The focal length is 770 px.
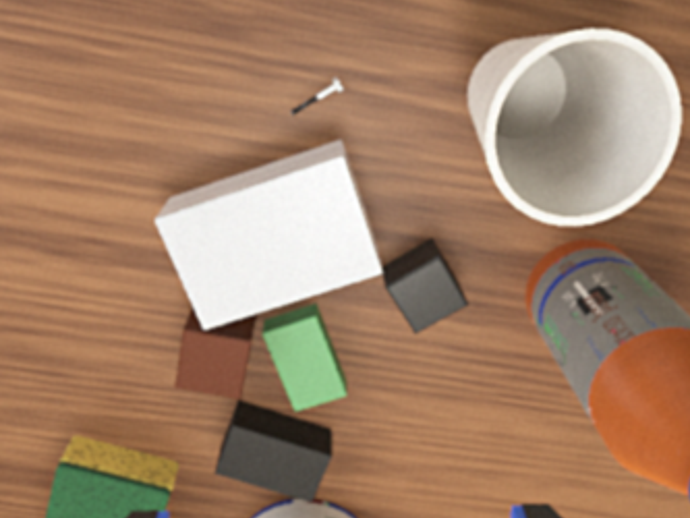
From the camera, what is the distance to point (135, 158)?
15.10 inches

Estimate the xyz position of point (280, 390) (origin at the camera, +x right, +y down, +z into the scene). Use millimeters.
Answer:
(-36, 75, 430)

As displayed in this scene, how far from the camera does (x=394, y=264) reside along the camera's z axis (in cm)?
39.7

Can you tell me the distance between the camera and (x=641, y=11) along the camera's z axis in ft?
1.200

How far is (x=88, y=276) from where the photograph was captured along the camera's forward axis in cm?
40.4

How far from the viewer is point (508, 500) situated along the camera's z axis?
45.9cm

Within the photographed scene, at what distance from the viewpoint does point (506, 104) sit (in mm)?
375

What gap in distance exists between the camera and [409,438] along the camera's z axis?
44.2 centimetres

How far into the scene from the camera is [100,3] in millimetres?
359

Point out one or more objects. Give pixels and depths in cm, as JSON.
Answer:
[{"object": "cup", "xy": [575, 123], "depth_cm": 35.8}, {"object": "bolt", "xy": [318, 96], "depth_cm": 37.0}, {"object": "bottle", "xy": [659, 390], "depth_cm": 27.5}, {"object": "block", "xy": [270, 235], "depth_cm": 35.7}]

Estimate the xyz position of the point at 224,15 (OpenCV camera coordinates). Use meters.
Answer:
(-0.056, -0.112, 0.362)

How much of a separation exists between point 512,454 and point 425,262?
14.8cm
